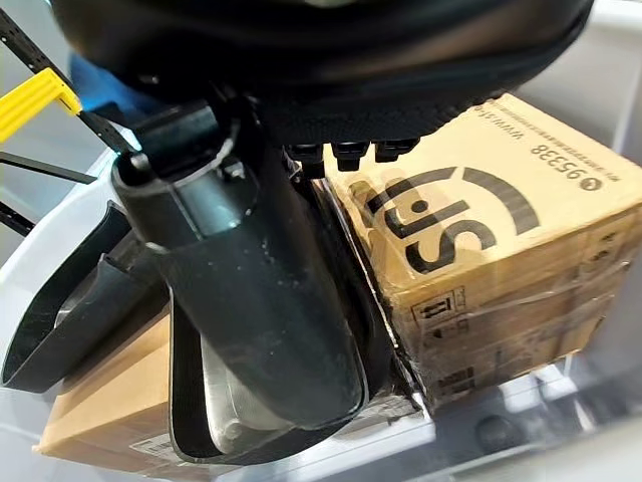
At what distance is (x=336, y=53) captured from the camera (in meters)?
0.047

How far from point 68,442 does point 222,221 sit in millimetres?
289

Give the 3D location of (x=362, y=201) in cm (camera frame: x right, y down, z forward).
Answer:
(2.5, -3.0, 18.2)

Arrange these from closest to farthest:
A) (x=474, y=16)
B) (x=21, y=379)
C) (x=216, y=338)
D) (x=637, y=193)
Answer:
(x=474, y=16)
(x=216, y=338)
(x=637, y=193)
(x=21, y=379)

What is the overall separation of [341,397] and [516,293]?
109 millimetres

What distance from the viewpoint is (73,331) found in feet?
0.799

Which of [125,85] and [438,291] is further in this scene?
[438,291]

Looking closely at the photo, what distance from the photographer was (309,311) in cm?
6.7

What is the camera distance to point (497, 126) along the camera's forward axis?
0.618 ft

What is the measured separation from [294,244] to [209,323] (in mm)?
24

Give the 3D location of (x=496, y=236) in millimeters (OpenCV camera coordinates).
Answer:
(81, -7, 139)

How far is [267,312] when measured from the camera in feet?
0.201

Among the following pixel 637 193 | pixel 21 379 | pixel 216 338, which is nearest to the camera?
pixel 216 338

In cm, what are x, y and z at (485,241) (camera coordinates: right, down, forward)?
(7.5, -0.4, 13.9)

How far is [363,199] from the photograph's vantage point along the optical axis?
18.3cm

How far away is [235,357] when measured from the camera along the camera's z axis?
0.068m

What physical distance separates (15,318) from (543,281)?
46.1cm

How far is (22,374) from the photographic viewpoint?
24.6 cm

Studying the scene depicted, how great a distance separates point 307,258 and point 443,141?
0.552 ft

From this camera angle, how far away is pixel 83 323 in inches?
9.54

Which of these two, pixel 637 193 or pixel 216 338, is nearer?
pixel 216 338

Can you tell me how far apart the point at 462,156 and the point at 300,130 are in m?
0.150

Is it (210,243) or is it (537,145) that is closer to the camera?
(210,243)
